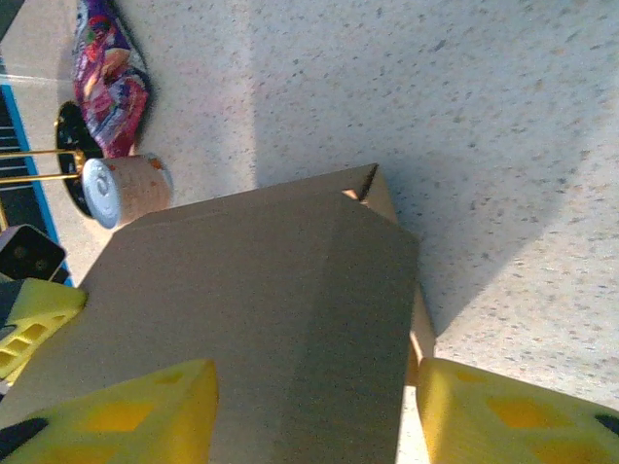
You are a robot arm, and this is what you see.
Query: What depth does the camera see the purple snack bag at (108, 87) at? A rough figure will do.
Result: 38 centimeters
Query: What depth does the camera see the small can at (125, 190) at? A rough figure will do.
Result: 38 centimeters
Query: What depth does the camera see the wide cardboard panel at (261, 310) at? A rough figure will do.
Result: 15 centimeters
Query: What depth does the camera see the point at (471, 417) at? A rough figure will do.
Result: 6 centimeters
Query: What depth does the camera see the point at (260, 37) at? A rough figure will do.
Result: 30 centimeters
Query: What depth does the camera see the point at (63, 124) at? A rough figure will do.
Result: 51 centimeters
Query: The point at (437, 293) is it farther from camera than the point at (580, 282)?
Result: yes
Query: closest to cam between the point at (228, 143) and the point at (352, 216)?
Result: the point at (352, 216)
